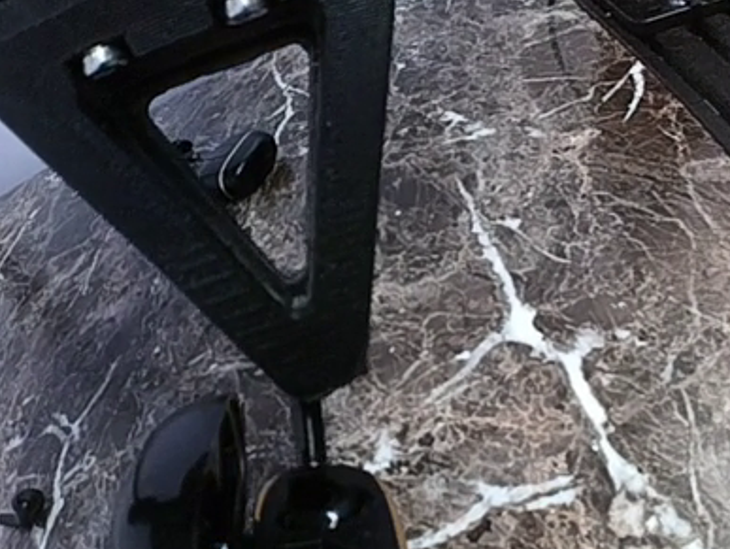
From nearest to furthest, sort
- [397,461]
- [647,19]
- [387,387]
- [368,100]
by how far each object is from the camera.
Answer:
[368,100] < [397,461] < [387,387] < [647,19]

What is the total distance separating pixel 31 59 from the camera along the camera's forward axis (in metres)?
0.07

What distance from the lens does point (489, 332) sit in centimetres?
23.5

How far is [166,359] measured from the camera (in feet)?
0.99

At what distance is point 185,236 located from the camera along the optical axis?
95 millimetres

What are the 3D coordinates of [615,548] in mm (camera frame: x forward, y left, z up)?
(160, -71, -75)

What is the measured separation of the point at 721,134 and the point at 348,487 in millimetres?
245

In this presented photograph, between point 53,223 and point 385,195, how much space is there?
32.5cm

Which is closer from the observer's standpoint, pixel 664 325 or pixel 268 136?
pixel 664 325

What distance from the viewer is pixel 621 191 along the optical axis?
0.26 m

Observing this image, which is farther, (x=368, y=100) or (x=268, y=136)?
(x=268, y=136)

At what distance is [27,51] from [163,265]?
1.50 inches

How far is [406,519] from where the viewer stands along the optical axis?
0.634 ft

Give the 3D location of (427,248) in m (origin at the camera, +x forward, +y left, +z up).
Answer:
(0.282, -0.027, 0.012)

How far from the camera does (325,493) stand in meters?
0.10

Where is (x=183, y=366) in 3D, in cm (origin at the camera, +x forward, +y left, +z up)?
(29.2, 8.4, -4.3)

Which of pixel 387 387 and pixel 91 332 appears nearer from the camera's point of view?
pixel 387 387

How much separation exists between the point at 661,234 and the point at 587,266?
0.03 meters

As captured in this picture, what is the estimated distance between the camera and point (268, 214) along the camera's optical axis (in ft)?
1.17

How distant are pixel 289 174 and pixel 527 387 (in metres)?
0.22

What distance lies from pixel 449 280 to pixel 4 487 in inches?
9.58

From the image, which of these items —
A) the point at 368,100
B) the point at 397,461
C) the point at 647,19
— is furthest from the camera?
the point at 647,19

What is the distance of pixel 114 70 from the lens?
0.08m
